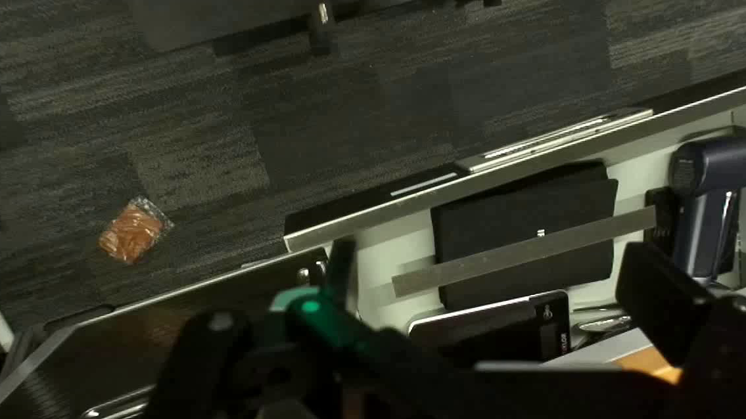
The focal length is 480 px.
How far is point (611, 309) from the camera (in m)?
0.611
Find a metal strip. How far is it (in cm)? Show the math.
Position in the image: (445, 273)
Endpoints: (394, 287), (655, 216)
Apparent size = sqrt((655 - 394)^2 + (287 - 216)^2) = 270 px
Physical size: about 31.8 cm
Depth = focal length * physical size / apparent size = 480 * 31.8 / 270 = 56.5 cm
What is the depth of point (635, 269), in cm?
15.2
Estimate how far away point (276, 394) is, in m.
0.114
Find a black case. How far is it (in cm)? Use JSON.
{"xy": [562, 198], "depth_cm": 52.4}
